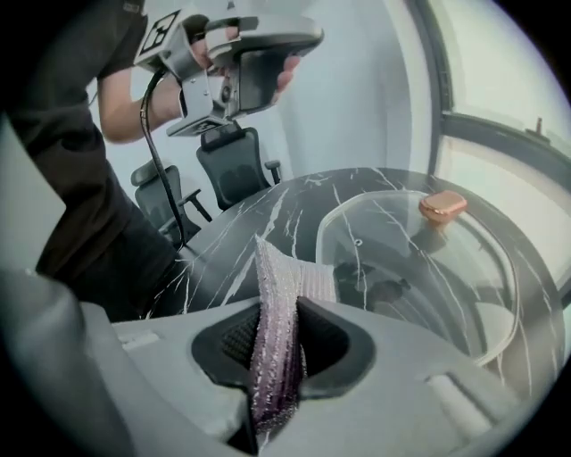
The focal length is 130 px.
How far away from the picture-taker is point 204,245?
264 millimetres

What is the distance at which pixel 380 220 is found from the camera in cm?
19.4

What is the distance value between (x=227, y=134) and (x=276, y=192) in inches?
33.51

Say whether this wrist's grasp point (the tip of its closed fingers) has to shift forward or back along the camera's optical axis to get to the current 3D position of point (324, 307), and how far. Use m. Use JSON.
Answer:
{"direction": "back", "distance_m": 0.028}

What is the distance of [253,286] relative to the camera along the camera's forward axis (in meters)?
0.16

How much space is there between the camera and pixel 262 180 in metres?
1.06

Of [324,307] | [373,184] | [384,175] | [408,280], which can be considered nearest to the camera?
[324,307]

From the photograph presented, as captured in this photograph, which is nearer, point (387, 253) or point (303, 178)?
point (387, 253)

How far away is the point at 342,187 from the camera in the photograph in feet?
1.07

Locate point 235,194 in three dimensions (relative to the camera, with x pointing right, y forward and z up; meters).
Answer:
(-0.442, 1.068, 0.290)

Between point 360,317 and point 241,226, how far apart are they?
27.3 centimetres

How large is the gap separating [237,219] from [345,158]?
596 millimetres

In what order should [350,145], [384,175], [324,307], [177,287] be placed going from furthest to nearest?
[350,145], [384,175], [177,287], [324,307]

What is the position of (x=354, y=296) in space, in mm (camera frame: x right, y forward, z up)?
(68, 118, -69)

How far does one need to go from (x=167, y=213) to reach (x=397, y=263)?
1271 millimetres

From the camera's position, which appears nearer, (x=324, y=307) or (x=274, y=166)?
(x=324, y=307)

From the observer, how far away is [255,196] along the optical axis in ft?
1.40

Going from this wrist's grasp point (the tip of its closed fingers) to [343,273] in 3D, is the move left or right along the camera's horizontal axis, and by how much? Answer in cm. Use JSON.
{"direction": "right", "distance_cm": 7.1}

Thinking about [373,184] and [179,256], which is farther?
[373,184]

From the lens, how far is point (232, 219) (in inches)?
13.09

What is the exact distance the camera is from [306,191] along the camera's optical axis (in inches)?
14.05

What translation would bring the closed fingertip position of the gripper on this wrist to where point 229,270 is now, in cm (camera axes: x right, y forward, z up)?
(-8.1, 8.3, -1.0)

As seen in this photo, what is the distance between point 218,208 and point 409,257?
1.29m

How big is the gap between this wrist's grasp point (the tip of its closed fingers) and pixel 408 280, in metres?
0.14

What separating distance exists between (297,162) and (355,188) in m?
0.81

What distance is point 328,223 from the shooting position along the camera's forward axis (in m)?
0.22

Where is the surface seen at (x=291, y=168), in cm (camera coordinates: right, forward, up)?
(2.5, 83.0, 39.3)
